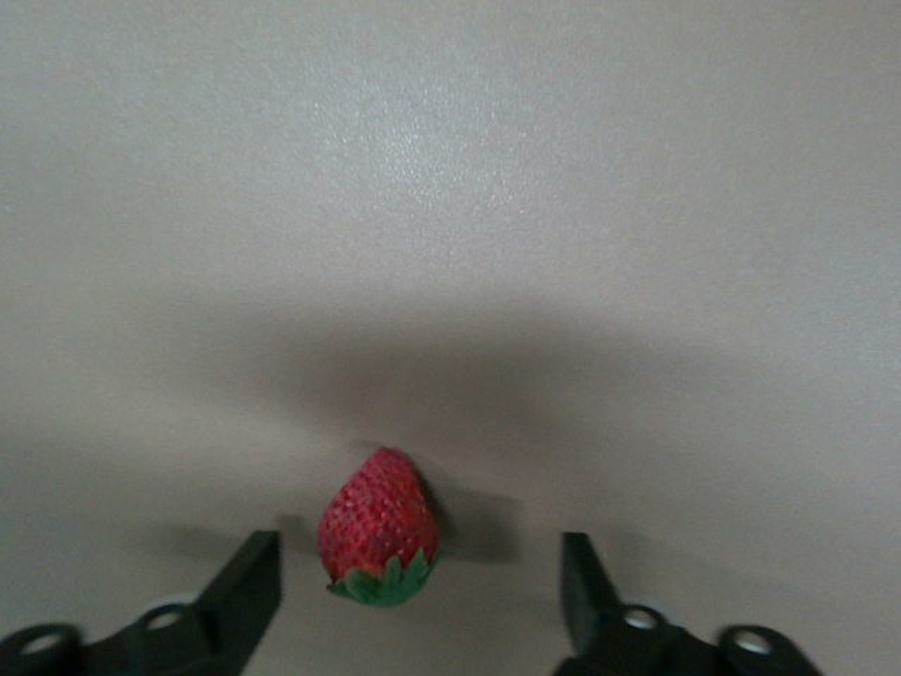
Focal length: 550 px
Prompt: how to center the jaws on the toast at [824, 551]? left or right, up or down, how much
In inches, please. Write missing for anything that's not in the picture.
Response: missing

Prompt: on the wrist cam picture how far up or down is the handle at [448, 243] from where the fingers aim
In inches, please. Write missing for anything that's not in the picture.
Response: missing

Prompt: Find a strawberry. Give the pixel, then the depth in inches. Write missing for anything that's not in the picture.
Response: [377, 528], 5.3 inches

